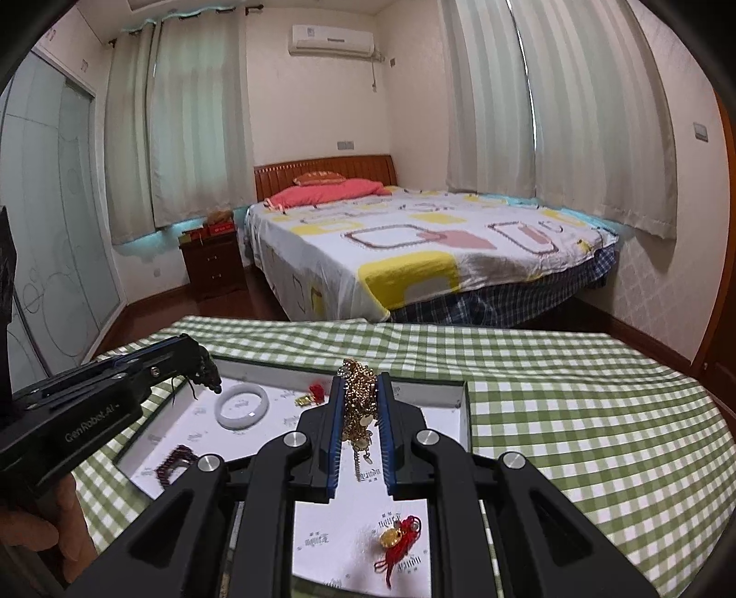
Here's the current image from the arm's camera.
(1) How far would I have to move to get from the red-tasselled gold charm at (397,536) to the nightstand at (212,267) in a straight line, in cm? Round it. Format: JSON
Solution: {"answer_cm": 214}
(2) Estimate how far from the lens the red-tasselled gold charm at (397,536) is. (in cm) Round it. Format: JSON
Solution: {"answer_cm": 16}
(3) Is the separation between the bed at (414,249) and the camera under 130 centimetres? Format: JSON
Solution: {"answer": true}
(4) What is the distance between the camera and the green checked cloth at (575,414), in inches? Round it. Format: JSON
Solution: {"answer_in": 9}
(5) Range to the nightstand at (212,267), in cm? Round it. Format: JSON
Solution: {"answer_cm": 190}
